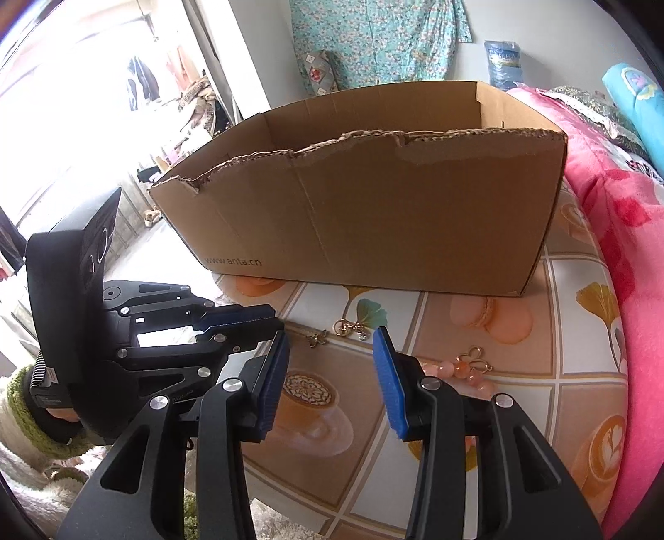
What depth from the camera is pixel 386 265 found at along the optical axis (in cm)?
16.2

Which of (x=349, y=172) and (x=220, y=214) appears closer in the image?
(x=349, y=172)

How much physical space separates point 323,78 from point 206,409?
2.043 m

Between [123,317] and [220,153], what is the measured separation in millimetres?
216

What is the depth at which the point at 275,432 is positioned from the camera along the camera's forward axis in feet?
0.428

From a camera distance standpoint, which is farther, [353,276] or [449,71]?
[449,71]

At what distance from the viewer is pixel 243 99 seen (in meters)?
1.437

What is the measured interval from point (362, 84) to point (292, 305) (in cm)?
204.8

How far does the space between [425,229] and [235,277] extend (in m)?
0.184

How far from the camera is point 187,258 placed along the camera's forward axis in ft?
0.978

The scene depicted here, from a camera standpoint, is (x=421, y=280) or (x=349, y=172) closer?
(x=349, y=172)

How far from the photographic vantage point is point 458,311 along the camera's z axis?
153mm

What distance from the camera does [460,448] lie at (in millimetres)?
48

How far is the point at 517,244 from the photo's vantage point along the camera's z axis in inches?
4.44

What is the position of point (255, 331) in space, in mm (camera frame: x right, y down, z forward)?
(-48, 36, 157)

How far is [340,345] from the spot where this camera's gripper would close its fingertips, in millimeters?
35

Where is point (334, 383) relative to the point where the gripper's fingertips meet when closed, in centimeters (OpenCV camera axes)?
(0.2, 3.0, 1.6)

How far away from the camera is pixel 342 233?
15.3 centimetres

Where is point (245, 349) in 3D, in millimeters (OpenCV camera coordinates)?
(-54, 48, 154)

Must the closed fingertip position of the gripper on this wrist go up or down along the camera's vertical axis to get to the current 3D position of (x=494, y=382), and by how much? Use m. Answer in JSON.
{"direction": "down", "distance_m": 0.024}

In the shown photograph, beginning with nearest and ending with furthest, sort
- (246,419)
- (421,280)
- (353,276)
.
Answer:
(246,419) < (421,280) < (353,276)

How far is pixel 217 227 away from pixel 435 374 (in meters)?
0.185

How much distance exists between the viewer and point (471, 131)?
0.082 meters

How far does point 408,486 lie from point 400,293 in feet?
0.418

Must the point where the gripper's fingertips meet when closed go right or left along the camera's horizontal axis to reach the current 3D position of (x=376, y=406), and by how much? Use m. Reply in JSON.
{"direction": "right", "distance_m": 0.025}

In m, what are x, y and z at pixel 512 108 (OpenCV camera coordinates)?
(0.129, -0.116, 0.115)

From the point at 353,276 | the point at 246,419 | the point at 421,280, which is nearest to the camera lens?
the point at 246,419
